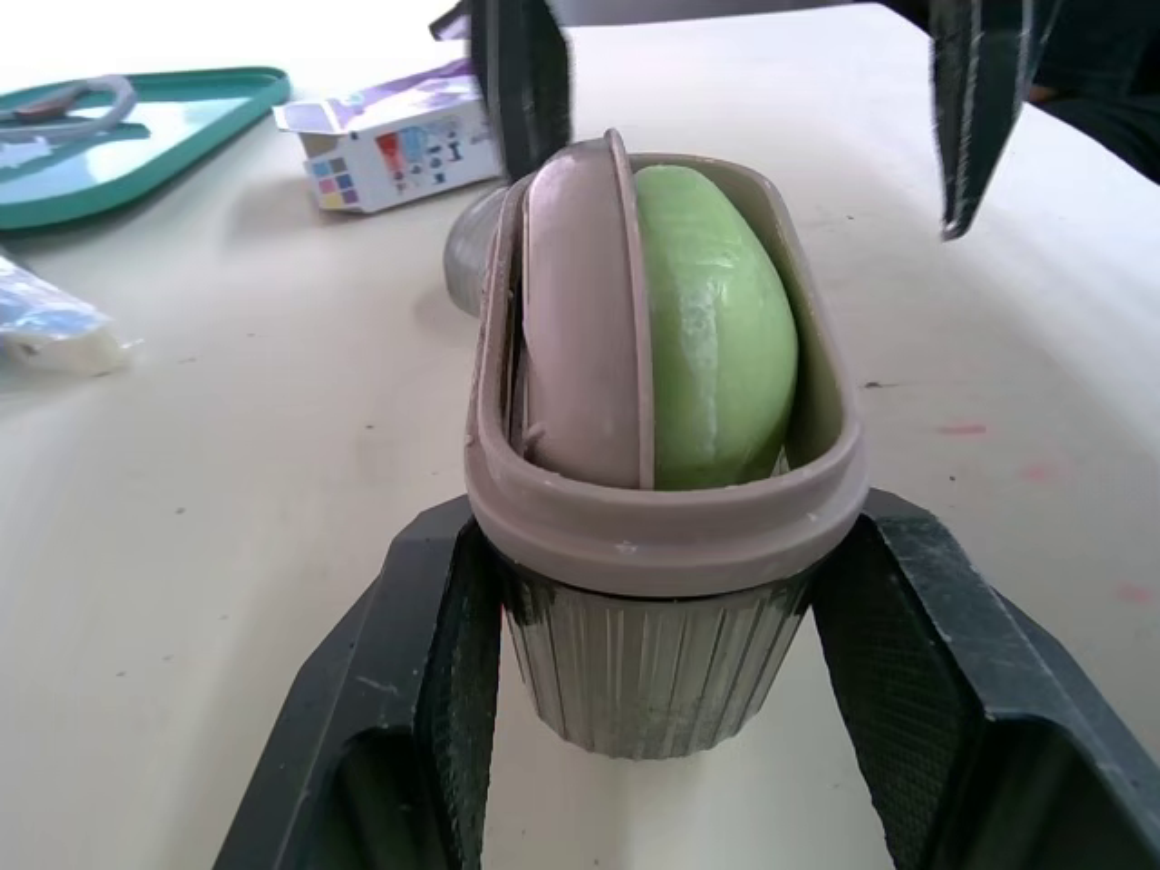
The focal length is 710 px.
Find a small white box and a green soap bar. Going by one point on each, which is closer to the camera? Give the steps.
Small white box: pixel (392, 144), depth ≈ 29.6 cm
Green soap bar: pixel (718, 307), depth ≈ 7.0 cm
Depths: 7.0 < 29.6
Answer: green soap bar
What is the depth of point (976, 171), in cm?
12.2
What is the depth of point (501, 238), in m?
0.089
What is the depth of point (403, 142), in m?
0.298
